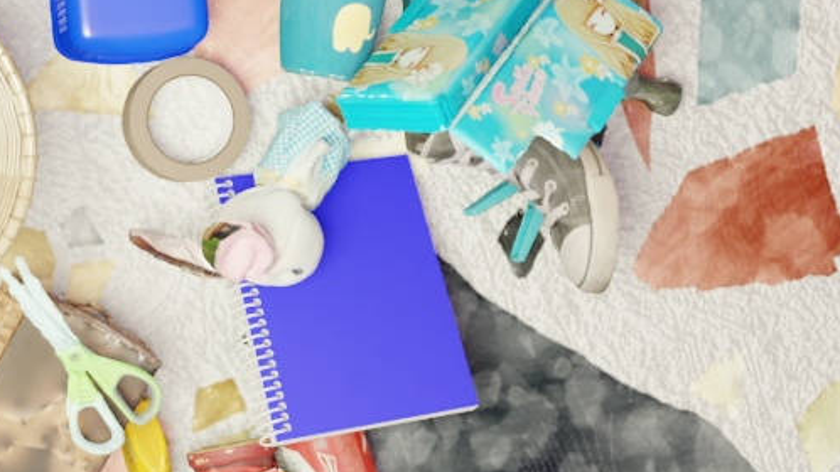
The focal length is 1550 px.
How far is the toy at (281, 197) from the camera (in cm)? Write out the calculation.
Edge pixels: (155, 257), (337, 115)
Real size ≈ 17.1 cm
Size in the image = √((337 - 155)² + (257 - 115)²) = 231 px
Depth = focal length × real size / size in the image = 1550 × 17.1 / 231 = 114.7 cm
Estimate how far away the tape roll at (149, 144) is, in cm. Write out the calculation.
Edge pixels: (121, 119), (251, 119)
Real size ≈ 9.9 cm
Size in the image = 251 - 121 = 130 px
Depth = focal length × real size / size in the image = 1550 × 9.9 / 130 = 118.0 cm
